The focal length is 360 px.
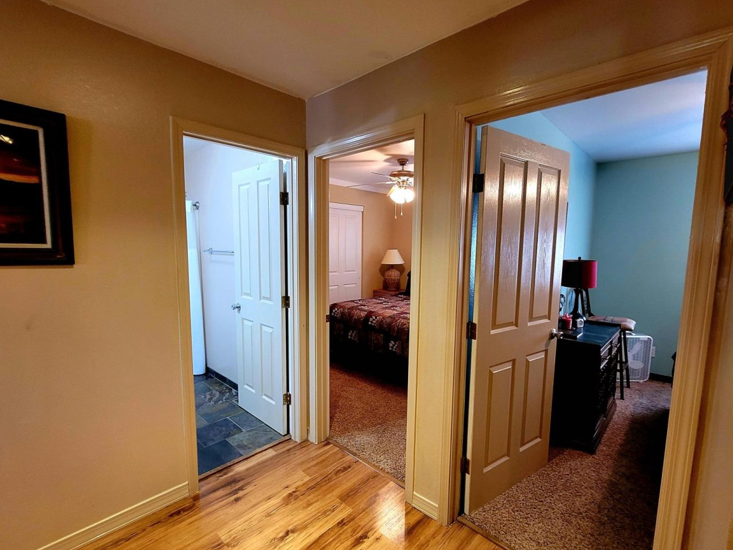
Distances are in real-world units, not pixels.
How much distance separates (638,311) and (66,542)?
517cm

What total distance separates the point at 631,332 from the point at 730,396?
3415mm

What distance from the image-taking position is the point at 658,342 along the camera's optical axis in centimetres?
391

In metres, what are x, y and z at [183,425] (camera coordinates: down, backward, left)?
(0.84, -1.97, 1.02)

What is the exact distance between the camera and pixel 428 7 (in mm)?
1461

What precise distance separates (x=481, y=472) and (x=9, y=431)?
7.18ft

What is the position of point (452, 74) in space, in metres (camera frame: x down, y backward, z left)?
(-0.92, -1.66, -0.40)

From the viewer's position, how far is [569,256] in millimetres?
3642

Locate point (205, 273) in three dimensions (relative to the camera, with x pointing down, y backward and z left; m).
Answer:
(0.00, -3.80, 1.70)

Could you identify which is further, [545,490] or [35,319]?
[545,490]

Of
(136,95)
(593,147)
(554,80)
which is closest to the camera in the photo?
(554,80)

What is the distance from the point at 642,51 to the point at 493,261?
0.94 meters

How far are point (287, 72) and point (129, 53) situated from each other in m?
0.75

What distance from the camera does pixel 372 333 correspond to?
383 cm

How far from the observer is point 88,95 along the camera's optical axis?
160cm

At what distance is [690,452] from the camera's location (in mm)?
1091

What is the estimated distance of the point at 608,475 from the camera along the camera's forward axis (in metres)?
2.20

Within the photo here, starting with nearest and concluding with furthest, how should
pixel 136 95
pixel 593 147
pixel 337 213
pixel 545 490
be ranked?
1. pixel 136 95
2. pixel 545 490
3. pixel 593 147
4. pixel 337 213

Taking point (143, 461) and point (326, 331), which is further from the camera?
point (326, 331)

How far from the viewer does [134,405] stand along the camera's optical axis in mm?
1797

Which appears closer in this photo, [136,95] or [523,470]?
[136,95]

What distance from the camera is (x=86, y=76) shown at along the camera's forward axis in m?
1.60

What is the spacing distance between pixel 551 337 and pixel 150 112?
99.2 inches
